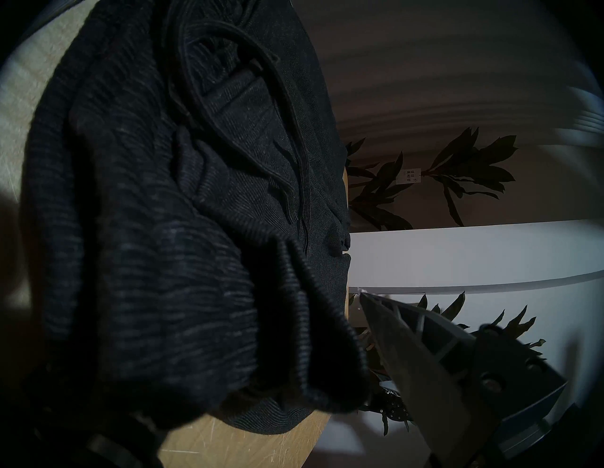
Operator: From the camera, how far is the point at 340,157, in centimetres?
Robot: approximately 44.5 centimetres
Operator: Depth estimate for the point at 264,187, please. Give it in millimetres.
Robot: approximately 142 millimetres
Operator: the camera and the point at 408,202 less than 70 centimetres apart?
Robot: no
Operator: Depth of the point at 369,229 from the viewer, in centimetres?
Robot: approximately 123.7 centimetres
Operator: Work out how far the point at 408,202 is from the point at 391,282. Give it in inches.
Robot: approximately 24.5 inches
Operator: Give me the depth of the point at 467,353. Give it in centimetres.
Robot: approximately 6.2 centimetres
